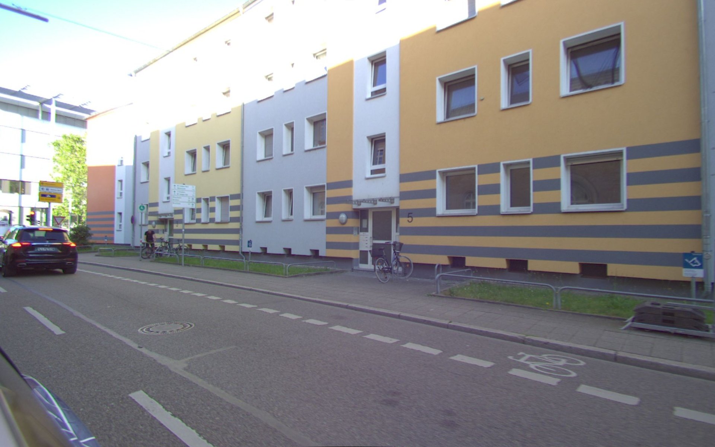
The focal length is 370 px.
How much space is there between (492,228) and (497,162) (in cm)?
174

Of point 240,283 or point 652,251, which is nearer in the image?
point 652,251

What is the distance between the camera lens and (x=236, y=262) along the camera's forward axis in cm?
1560

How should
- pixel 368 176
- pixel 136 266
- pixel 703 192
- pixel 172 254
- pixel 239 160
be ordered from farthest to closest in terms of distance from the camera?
pixel 172 254
pixel 239 160
pixel 136 266
pixel 368 176
pixel 703 192

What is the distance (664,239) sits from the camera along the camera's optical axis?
7719 mm

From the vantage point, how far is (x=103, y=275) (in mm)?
13515

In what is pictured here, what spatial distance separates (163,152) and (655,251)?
24.4 m

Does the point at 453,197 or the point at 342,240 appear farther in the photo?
the point at 342,240

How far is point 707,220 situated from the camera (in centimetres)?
732

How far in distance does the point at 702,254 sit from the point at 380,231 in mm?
8303

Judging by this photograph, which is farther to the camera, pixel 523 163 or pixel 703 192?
pixel 523 163

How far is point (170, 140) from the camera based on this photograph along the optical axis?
22667 mm

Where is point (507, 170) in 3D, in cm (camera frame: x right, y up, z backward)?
(421, 136, -1010)

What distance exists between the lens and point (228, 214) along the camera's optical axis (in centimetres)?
1902

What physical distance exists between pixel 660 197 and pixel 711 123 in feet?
5.10

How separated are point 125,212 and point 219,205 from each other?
1728cm

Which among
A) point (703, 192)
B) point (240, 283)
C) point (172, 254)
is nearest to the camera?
point (703, 192)

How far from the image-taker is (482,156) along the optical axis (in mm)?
10285

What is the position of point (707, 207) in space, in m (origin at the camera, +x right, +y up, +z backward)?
(6.99, 0.29, -7.31)

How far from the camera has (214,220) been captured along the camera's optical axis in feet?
63.9

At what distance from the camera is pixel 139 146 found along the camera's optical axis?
2540 centimetres

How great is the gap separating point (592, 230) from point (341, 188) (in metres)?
7.99

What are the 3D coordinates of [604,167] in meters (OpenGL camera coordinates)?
(5.94, 1.26, -8.75)
